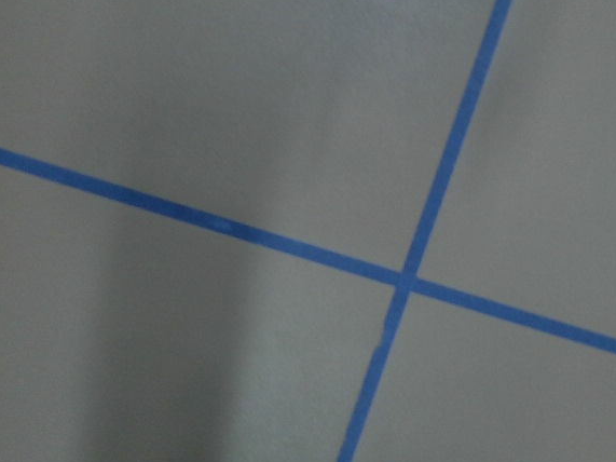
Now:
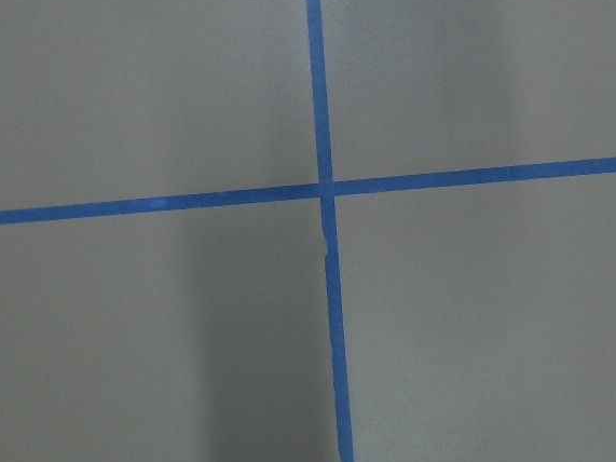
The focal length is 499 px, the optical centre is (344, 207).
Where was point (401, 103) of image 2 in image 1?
[514, 226]
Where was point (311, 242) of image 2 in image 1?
[366, 327]
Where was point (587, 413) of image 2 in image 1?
out of view
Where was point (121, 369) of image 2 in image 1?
[110, 381]
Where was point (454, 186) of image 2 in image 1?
[527, 327]
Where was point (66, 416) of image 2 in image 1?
[27, 408]
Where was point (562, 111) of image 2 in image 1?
out of view
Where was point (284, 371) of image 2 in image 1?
[286, 443]
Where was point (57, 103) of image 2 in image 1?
[146, 62]
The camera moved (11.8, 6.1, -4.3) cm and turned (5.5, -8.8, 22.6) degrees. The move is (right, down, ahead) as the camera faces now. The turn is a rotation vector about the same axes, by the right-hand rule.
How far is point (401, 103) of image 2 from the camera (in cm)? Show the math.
In image 1: (514, 226)
Lens distortion: small
Without the rotation = (514, 226) rotated by (-5.5, 8.8, -22.6) degrees = (607, 189)
Shift in x = 607 − 401 = 206 px
Pixels from centre = 607 − 344 = 263 px
Depth = (focal length × move right − pixels from centre × move ahead) / shift = (499 × 11.8 − 263 × (-4.3)) / 206 = (5888.2 − (-1130.9)) / 206 = 7019.1 / 206 = 34.1 cm
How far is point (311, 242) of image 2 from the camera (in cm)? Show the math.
In image 1: (366, 327)
Lens distortion: small
Without the rotation = (366, 327) rotated by (-5.5, 8.8, -22.6) degrees = (501, 347)
Shift in x = 501 − 311 = 190 px
Pixels from centre = 501 − 344 = 157 px
Depth = (focal length × move right − pixels from centre × move ahead) / shift = (499 × 11.8 − 157 × (-4.3)) / 190 = (5888.2 − (-675.1)) / 190 = 6563.3 / 190 = 34.5 cm
